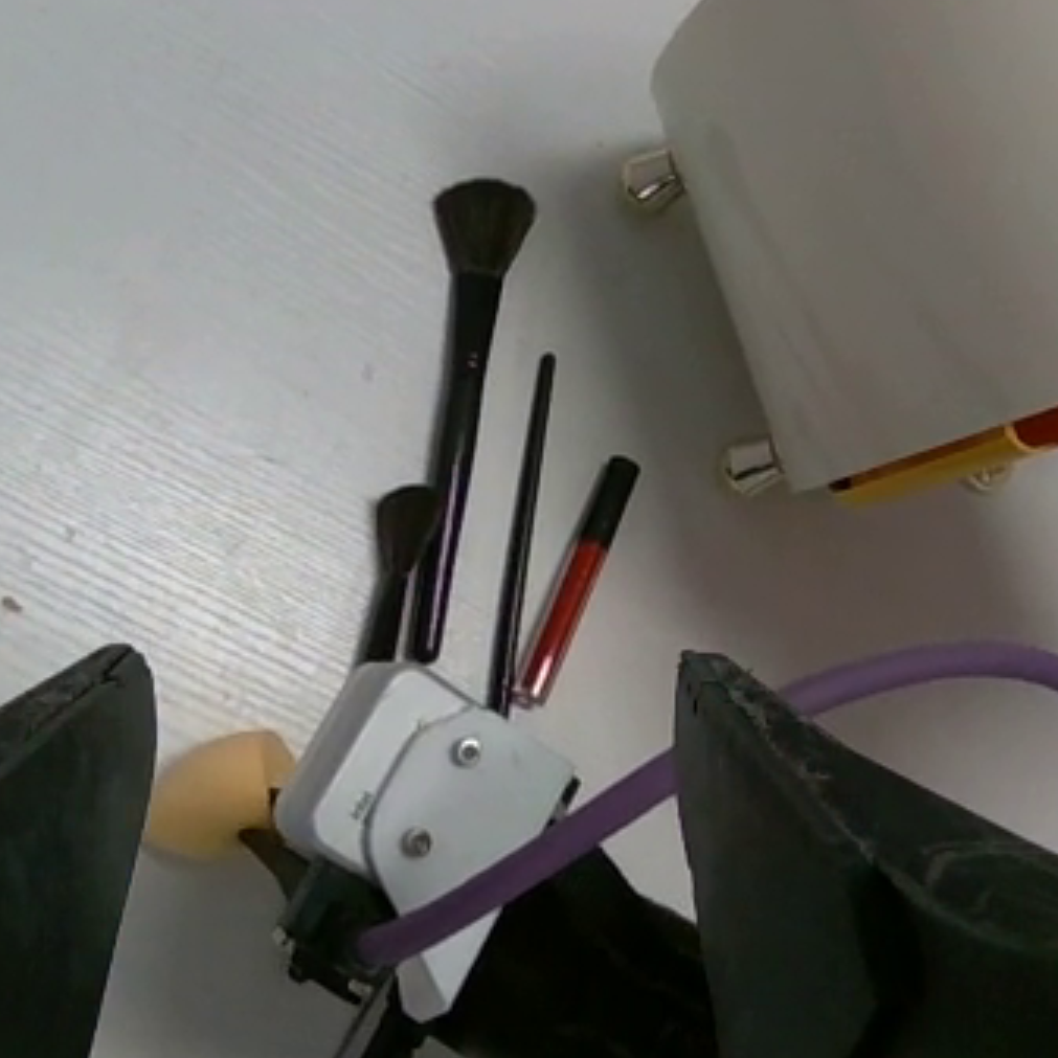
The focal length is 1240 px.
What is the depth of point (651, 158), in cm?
50.3
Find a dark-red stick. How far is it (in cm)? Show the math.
Position in the image: (576, 582)
Opposite edges: (528, 705), (626, 457)
Size in the image = sqrt((626 - 528)**2 + (705 - 457)**2) = 267 px
True size ~ 10.6 cm
Distance from the camera = focal length * true size / size in the image = 1240 * 10.6 / 267 = 49.2 cm
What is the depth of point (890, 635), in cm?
53.6
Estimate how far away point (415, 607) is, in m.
0.452
